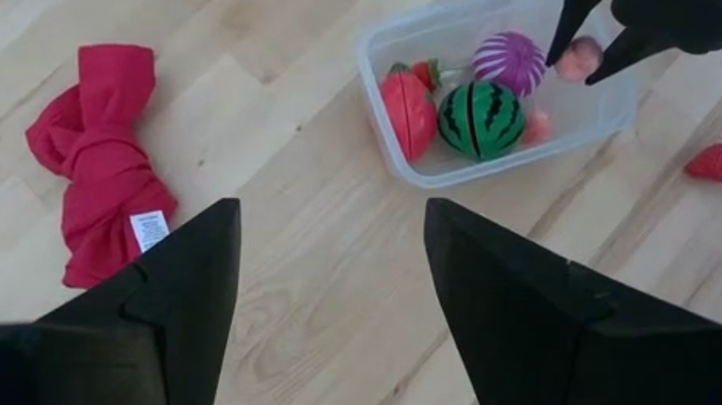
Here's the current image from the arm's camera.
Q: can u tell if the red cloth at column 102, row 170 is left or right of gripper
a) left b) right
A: a
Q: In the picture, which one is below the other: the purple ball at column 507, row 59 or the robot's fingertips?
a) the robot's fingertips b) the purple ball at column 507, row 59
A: a
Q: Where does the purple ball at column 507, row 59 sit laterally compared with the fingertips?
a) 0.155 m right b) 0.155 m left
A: a
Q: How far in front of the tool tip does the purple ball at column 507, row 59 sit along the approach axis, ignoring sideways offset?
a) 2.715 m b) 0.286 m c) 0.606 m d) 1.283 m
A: b
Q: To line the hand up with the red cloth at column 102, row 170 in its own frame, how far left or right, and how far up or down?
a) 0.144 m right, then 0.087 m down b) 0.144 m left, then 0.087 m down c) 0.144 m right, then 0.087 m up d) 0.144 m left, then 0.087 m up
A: b
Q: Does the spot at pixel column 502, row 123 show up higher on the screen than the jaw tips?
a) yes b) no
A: a
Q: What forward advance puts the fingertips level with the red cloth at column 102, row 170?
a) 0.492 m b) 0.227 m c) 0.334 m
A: b
